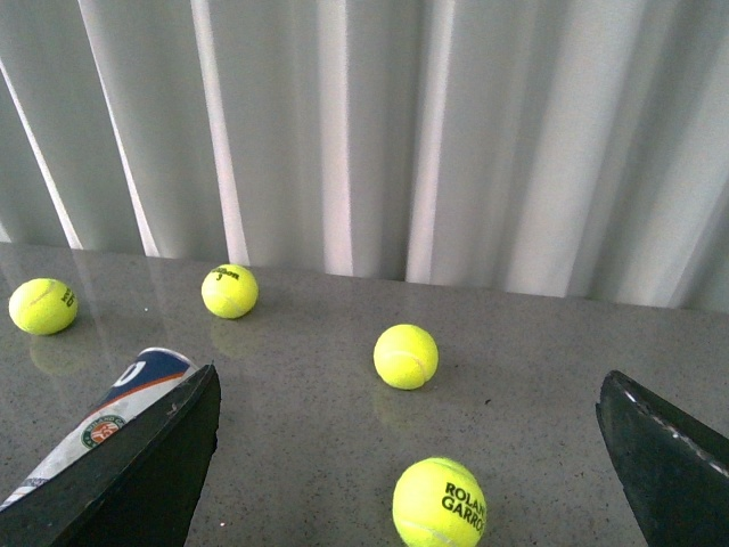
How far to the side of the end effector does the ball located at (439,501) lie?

From here, 4.1cm to the right.

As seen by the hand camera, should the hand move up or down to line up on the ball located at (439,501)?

It's down.

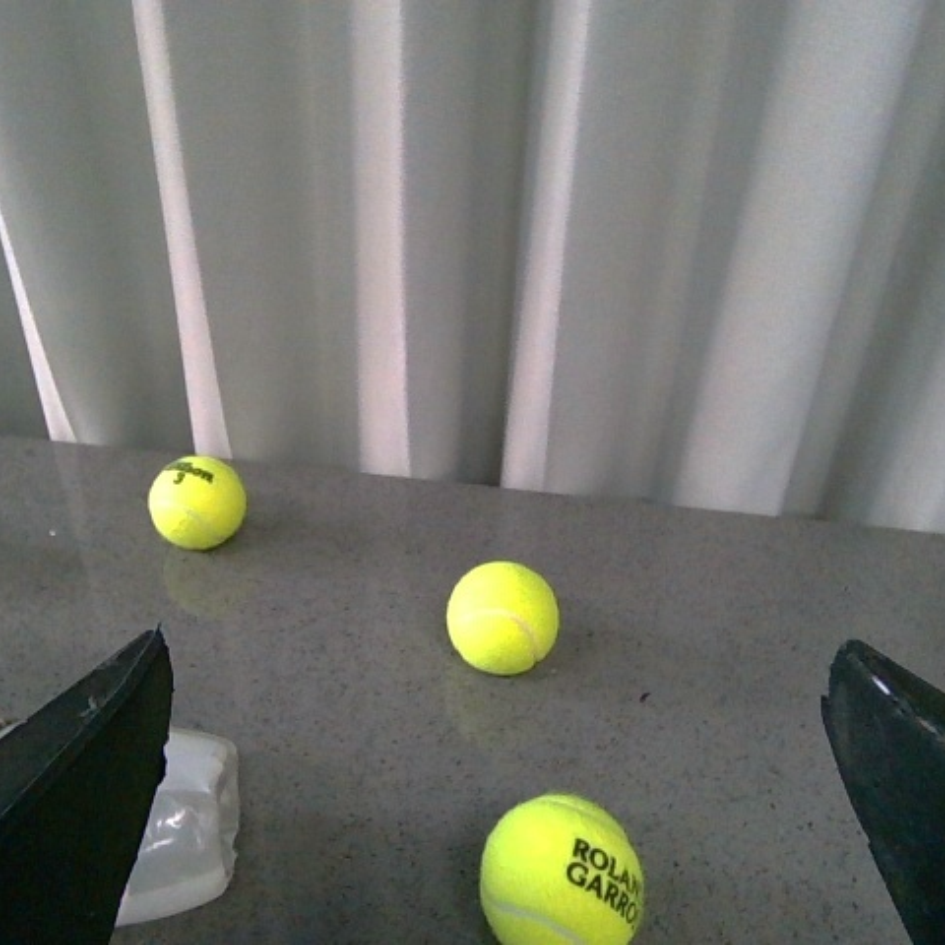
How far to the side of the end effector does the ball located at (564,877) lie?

From here, 4.6cm to the right.

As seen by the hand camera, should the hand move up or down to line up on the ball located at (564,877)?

It's down.

